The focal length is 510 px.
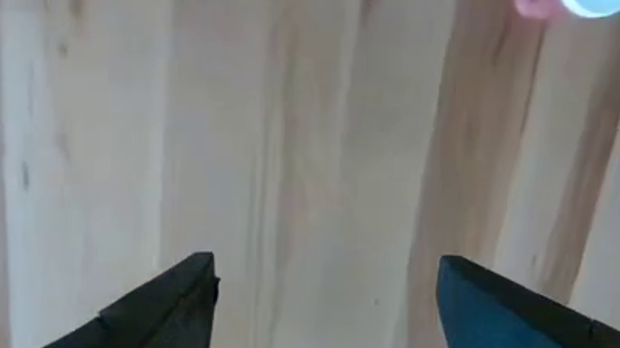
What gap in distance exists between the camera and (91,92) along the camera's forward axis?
10.03 inches

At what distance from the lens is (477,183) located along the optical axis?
25.6 centimetres

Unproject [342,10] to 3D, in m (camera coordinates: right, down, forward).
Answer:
(0.015, -0.077, 0.241)

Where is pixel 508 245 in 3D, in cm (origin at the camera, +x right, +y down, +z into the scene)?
(10.2, 3.7, 26.2)

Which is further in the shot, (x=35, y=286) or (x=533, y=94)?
(x=35, y=286)

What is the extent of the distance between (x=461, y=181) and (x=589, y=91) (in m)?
0.072

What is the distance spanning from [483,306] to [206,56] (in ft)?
0.647

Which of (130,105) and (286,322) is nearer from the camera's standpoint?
(130,105)

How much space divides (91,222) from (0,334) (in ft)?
0.309

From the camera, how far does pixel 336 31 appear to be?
0.799 ft

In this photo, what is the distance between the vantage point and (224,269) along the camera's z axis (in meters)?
0.272

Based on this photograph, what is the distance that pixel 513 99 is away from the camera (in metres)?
0.247

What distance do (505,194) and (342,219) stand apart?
0.270 ft

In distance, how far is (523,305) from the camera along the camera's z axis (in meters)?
0.081

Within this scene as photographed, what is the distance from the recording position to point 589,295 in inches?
10.48

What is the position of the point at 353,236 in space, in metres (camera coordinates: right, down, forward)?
(0.023, 0.033, 0.265)

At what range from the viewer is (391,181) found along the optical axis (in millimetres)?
258

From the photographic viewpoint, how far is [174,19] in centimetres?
24.6

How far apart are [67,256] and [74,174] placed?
4.8 cm

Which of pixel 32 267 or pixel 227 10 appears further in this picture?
pixel 32 267

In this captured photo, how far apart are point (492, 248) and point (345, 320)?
86 mm
